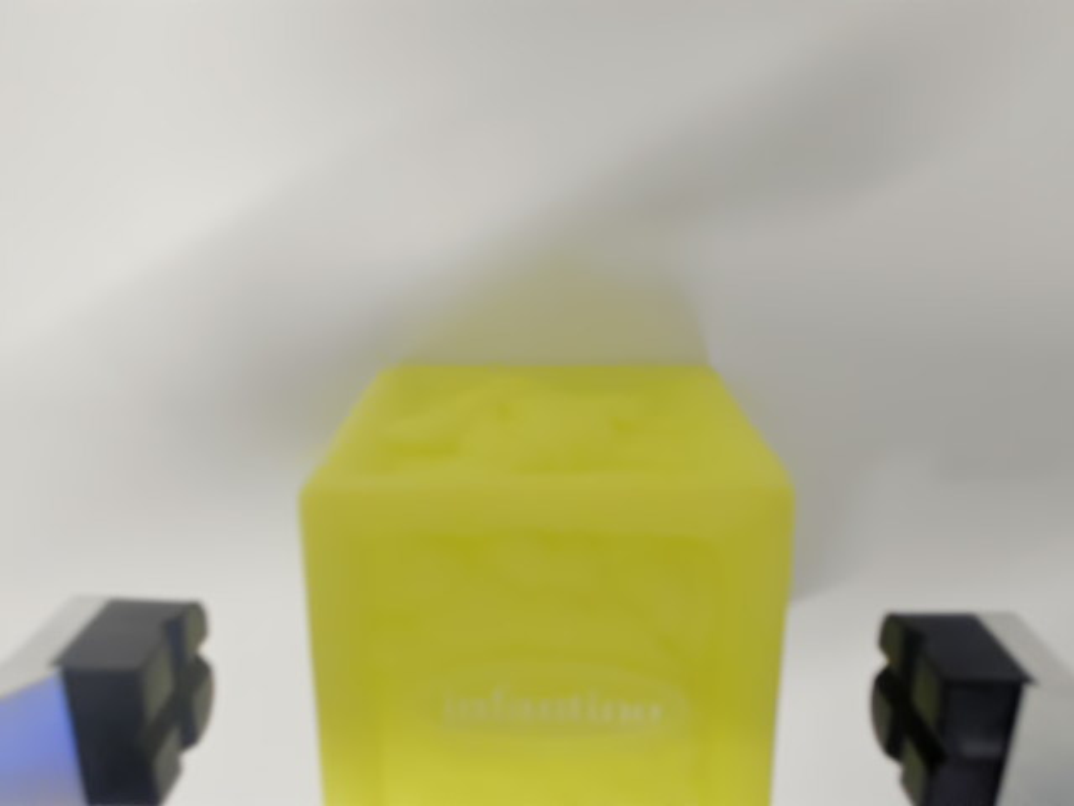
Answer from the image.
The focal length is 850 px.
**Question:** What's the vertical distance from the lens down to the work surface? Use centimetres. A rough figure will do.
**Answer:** It's 14 centimetres up.

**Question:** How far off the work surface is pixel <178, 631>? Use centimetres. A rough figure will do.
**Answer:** Its height is 5 centimetres.

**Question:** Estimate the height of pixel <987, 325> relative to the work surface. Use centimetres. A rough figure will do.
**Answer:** It's 0 centimetres up.

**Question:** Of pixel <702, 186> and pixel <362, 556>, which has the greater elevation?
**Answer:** Pixel <362, 556> is higher.

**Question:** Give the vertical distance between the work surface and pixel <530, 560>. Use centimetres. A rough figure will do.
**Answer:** It's 5 centimetres up.

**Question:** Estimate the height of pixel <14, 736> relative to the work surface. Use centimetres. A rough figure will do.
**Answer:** Its height is 7 centimetres.

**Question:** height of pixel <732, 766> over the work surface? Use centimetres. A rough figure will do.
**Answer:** Its height is 5 centimetres.

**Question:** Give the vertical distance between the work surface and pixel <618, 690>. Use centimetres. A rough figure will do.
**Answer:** Its height is 5 centimetres.

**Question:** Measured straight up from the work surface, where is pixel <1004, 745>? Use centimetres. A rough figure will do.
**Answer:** It's 6 centimetres up.

